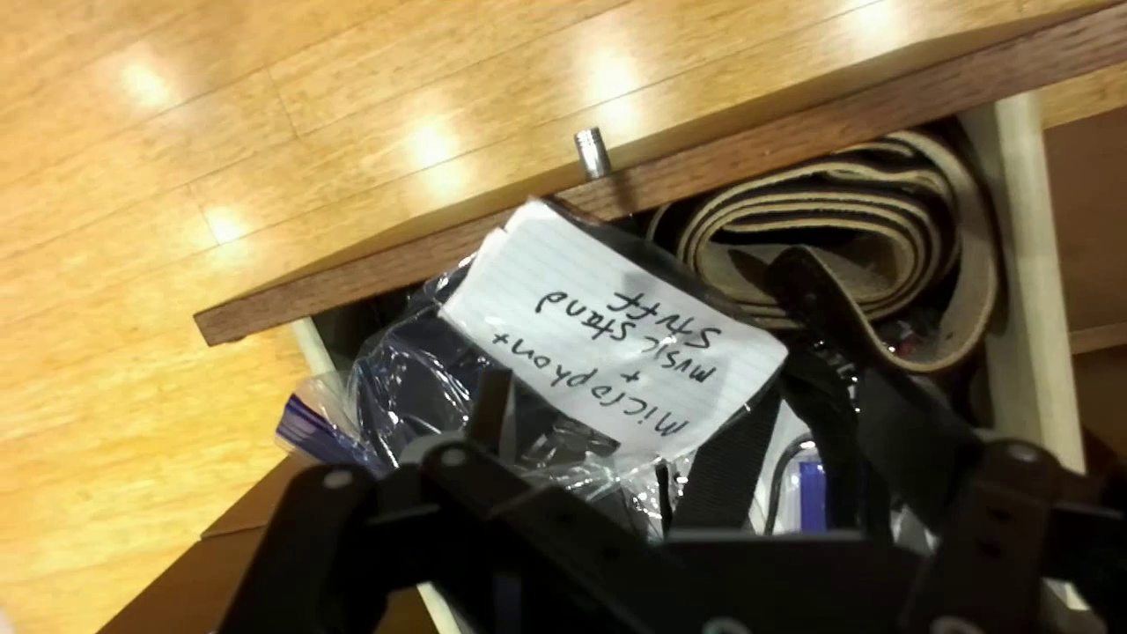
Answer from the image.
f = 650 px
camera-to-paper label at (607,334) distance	24 cm
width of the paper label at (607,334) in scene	8 cm
